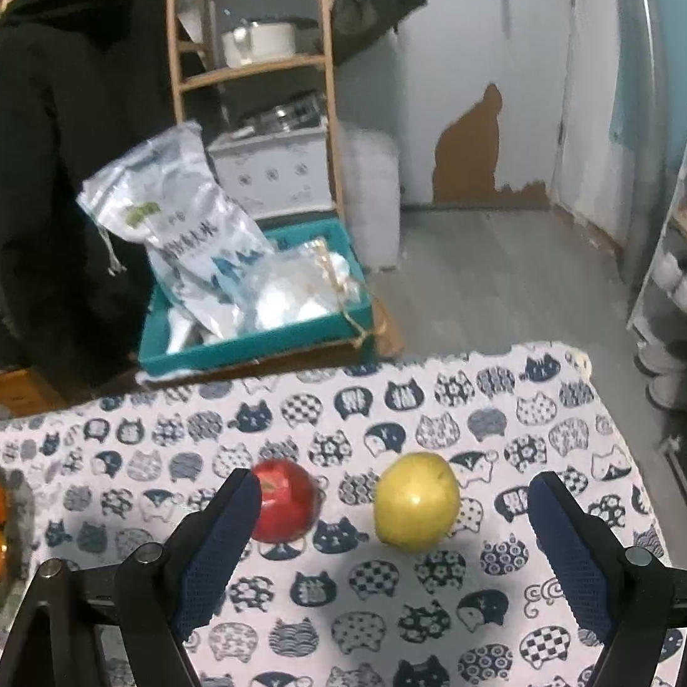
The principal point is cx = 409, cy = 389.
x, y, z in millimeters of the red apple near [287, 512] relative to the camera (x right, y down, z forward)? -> (-82, 107, 277)
